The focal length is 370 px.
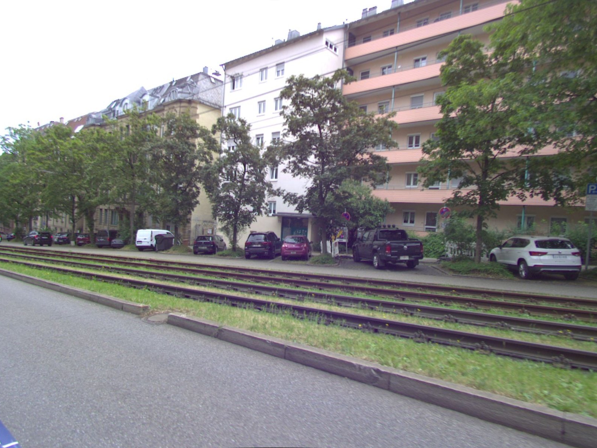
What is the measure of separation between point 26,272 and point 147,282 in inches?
189

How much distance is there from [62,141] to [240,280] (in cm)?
3873

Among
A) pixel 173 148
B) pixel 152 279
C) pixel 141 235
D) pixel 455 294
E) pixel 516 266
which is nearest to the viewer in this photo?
pixel 455 294

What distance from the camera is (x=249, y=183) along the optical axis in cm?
2690

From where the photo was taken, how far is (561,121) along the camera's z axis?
1054 centimetres

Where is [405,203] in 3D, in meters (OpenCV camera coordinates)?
(7.90, -1.47, 28.05)

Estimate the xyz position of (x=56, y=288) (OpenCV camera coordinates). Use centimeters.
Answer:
(-586, 153, 871)

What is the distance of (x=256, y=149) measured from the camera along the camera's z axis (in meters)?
23.5

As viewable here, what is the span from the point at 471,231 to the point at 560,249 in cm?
316

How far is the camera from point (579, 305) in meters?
7.55

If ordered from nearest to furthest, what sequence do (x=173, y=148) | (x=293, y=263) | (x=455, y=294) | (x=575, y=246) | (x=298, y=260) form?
(x=455, y=294) → (x=575, y=246) → (x=293, y=263) → (x=298, y=260) → (x=173, y=148)

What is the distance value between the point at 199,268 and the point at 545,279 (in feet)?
41.2

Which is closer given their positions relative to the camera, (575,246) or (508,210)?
(575,246)

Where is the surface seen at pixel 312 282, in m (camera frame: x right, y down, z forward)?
(0.37, 1.48, 9.80)

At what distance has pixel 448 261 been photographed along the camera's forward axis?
17.3m

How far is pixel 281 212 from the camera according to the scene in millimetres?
29593

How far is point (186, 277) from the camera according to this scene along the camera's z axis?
413 inches

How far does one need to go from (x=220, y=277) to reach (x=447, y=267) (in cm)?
1028

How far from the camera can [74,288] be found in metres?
8.79

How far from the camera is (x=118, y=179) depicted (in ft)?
100

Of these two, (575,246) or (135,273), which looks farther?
(575,246)

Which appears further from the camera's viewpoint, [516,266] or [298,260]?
[298,260]

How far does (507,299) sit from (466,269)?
7.70m
